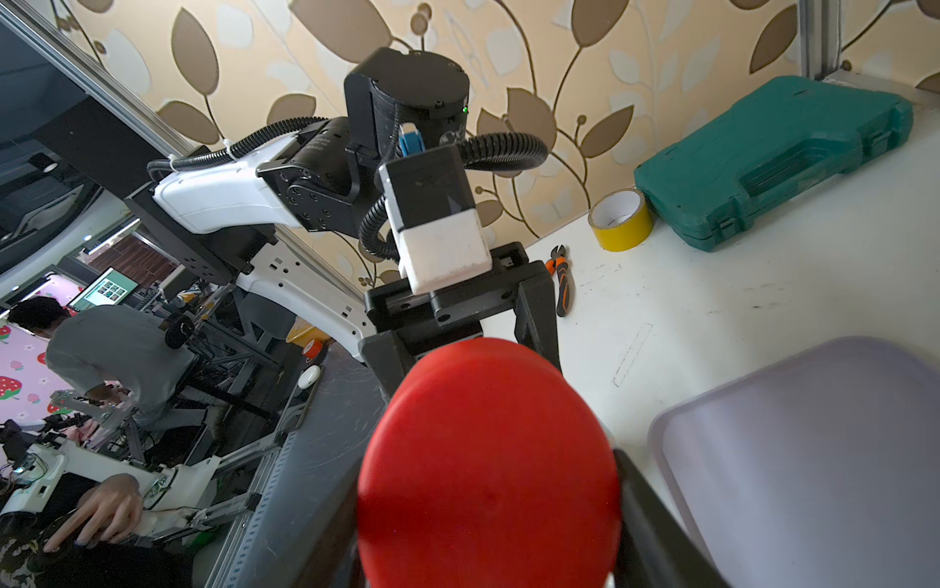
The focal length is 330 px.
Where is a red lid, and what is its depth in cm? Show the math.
Pixel: (491, 486)
Edges: (363, 463), (614, 463)
Size in the image = 614 - 363 = 251 px
Real size ~ 5.8 cm
Depth = focal length * real size / size in the image = 330 * 5.8 / 251 = 7.6 cm
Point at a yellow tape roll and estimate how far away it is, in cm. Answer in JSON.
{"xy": [624, 211], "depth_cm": 54.3}
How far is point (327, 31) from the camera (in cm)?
52.9
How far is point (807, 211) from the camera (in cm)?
39.0
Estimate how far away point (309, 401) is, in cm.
84.3
